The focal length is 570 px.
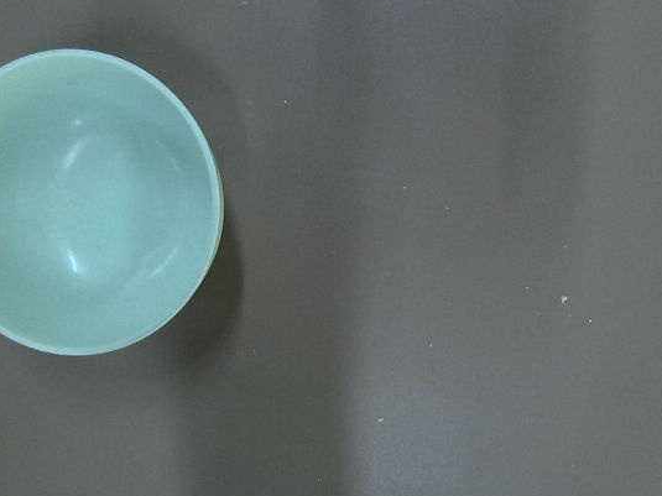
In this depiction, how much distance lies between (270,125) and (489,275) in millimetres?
138

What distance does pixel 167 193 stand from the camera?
0.308 meters

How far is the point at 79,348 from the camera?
264 millimetres

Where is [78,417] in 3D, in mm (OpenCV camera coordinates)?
(-140, 94, 322)

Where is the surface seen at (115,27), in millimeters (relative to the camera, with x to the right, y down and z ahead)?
(-114, -117, 309)

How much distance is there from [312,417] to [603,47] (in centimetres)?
24.1

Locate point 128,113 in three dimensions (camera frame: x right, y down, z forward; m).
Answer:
(-0.103, -0.068, 0.295)

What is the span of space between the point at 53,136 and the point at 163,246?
0.080 m

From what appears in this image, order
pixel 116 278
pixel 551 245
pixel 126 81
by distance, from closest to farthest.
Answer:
pixel 126 81 → pixel 551 245 → pixel 116 278

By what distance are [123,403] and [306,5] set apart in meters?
0.234

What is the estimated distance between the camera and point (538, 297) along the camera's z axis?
29.0 centimetres

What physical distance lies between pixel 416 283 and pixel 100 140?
0.184m

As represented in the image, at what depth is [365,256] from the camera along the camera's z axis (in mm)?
299

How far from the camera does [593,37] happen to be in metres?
0.280

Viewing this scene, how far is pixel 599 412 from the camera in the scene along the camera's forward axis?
0.289 metres

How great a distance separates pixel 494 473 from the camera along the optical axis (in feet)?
0.974

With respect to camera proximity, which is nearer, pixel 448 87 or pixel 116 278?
pixel 448 87

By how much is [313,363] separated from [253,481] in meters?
0.074

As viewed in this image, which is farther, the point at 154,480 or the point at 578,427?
the point at 154,480

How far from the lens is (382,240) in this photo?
0.297 metres

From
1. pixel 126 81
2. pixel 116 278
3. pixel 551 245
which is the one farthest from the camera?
pixel 116 278

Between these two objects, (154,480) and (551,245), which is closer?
(551,245)

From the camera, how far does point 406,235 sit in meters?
0.296
